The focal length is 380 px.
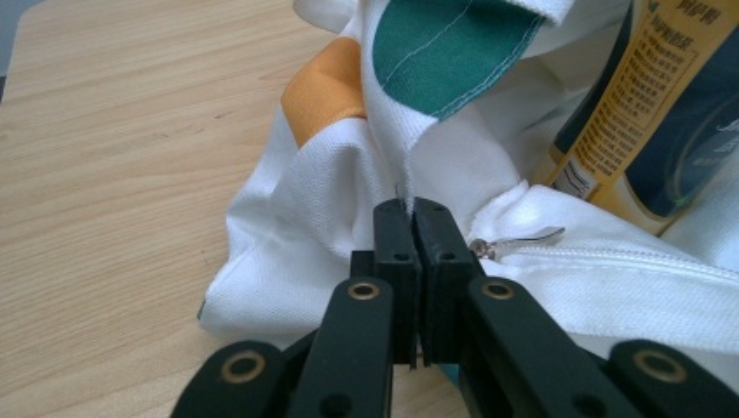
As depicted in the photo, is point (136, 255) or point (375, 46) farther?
point (136, 255)

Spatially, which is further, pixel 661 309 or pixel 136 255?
pixel 136 255

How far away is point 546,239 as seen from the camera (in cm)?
11.2

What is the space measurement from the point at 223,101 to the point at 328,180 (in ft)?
0.557

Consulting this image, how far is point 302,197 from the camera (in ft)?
0.352

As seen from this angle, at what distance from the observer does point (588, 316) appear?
3.37 inches

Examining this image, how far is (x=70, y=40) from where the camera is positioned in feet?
0.929

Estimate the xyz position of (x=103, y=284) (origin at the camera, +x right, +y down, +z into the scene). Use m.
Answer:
(-0.120, 0.034, 0.169)

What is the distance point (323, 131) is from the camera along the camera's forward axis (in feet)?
0.333

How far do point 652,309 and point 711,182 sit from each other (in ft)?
0.267

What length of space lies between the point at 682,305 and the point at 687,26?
7.1cm

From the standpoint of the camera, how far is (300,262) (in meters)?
0.133

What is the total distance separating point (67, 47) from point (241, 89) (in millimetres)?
150

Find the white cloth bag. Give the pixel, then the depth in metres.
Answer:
[349,216], 0.110 metres

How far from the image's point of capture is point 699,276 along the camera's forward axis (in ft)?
0.285

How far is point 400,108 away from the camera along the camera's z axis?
91mm

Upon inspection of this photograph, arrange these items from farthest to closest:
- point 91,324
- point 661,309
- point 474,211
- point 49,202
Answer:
1. point 49,202
2. point 91,324
3. point 474,211
4. point 661,309

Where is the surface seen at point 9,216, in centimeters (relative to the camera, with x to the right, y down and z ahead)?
(-18.5, 0.4, 19.2)
